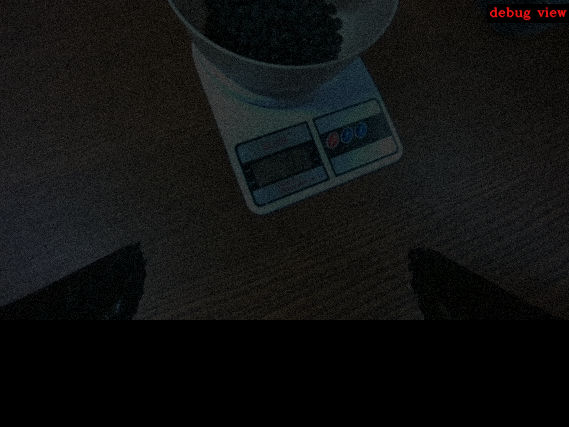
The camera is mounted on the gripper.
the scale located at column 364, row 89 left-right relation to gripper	right
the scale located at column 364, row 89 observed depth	11 inches
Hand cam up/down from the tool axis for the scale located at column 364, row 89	up
